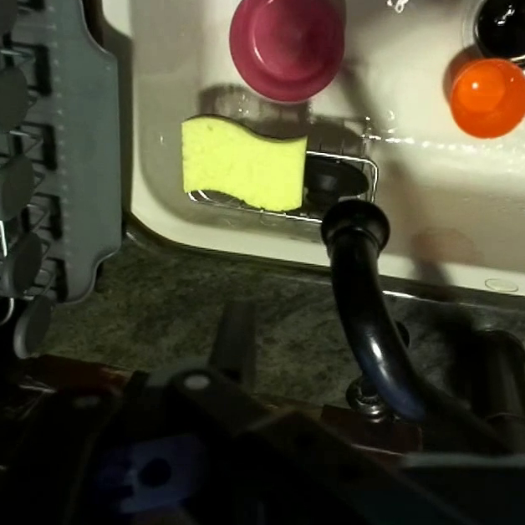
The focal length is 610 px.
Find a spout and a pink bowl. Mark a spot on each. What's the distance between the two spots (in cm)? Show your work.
Spout: pixel (365, 298), depth: about 26.7 cm
Pink bowl: pixel (287, 39), depth: about 64.6 cm
Gap across the image: about 25.2 cm
Depth gap = 64.6 - 26.7 = 37.9 cm
Distance = sqrt(gap across the image^2 + depth gap^2) = sqrt(25.2^2 + 37.9^2) = 45.5 cm
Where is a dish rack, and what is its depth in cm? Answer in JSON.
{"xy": [86, 171], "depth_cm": 50.8}
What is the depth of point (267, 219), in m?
0.60
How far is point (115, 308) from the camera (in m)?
0.60
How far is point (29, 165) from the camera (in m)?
0.43
